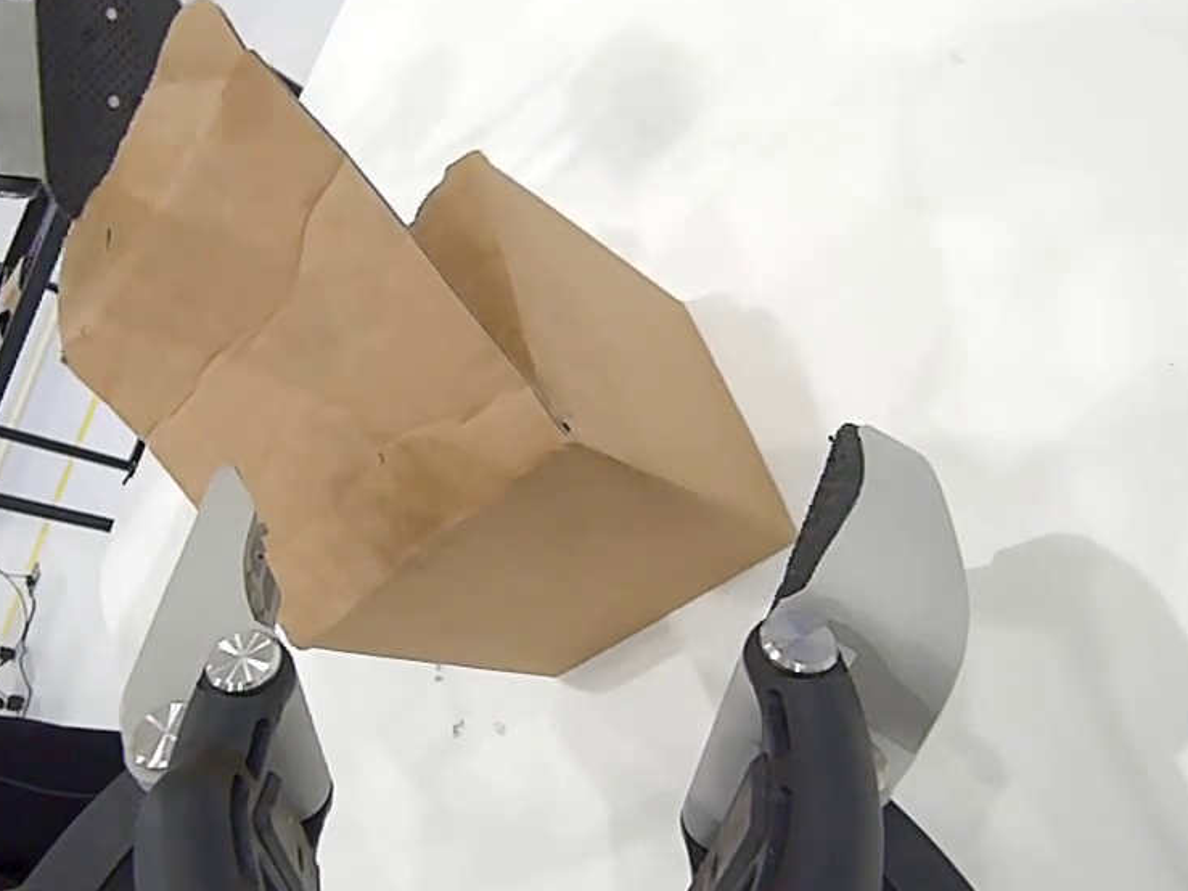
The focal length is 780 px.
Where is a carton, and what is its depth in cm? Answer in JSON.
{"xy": [450, 431], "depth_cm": 12.6}
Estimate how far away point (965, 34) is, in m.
0.18
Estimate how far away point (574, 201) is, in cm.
26.5
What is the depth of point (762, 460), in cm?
18.5
